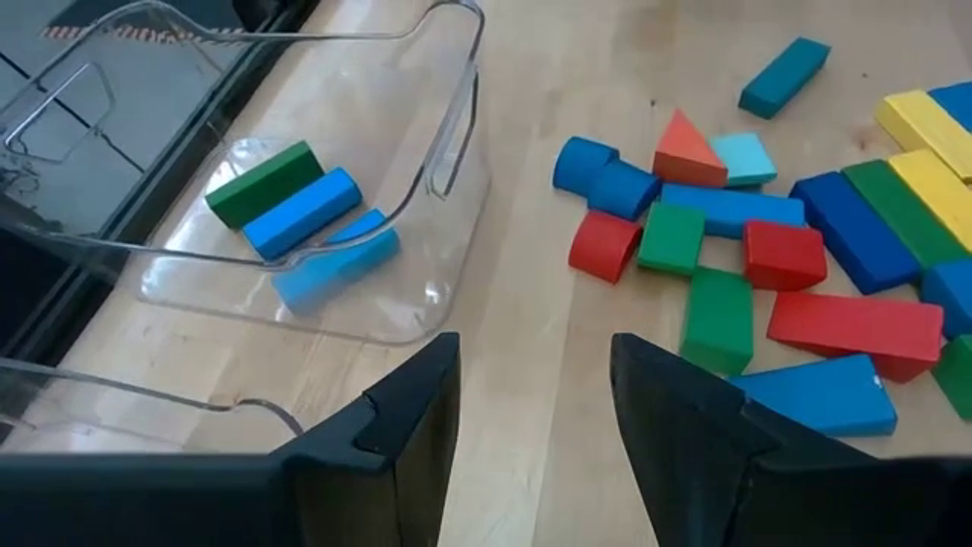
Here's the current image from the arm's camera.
(1) Give your best guess for how wide the short blue block at pixel (x=328, y=196) is. (Unit: cm)
Solution: I'd estimate 2.7 centimeters.
(2) Give an estimate of the overall length of the short blue block at pixel (x=328, y=196). (Unit: cm)
Solution: close to 7.2 centimeters
(3) What distance is the short blue block at pixel (x=328, y=196) from the camera at? (Unit: cm)
Solution: Maybe 31.1 centimeters.
(4) At what distance from the camera does the long green block at pixel (x=251, y=195) appear? (Unit: cm)
Solution: 32.1 centimeters, roughly.
